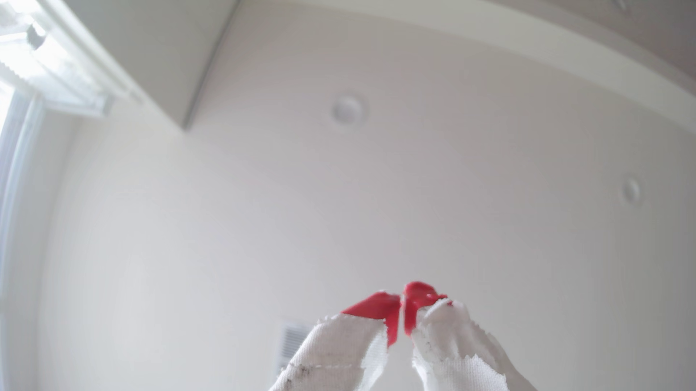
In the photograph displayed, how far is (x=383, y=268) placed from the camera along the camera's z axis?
1.24m

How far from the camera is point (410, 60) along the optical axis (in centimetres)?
125.6

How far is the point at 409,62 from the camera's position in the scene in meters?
1.25

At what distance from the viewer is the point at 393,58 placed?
1254mm

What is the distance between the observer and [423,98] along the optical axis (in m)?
1.25

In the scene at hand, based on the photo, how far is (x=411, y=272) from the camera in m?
1.24

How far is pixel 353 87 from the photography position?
1249mm
